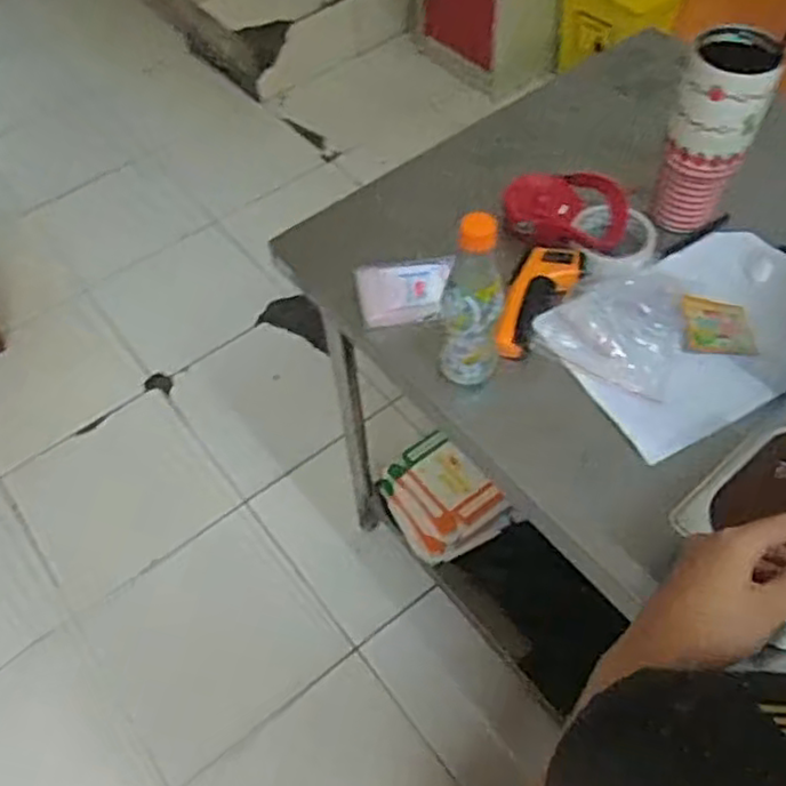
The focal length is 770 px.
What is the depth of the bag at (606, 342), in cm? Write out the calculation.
Edges: (533, 335), (682, 335)
Actual size ≈ 16.5 cm
Size in pixels = 682 - 533 = 149 px
Distance from the camera = focal length · actual size / size in pixels = 770 · 16.5 / 149 = 85.3 cm
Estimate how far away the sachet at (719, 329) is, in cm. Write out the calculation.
Edges: (683, 330), (751, 330)
Actual size ≈ 7.4 cm
Size in pixels = 751 - 683 = 68 px
Distance from the camera = focal length · actual size / size in pixels = 770 · 7.4 / 68 = 83.8 cm
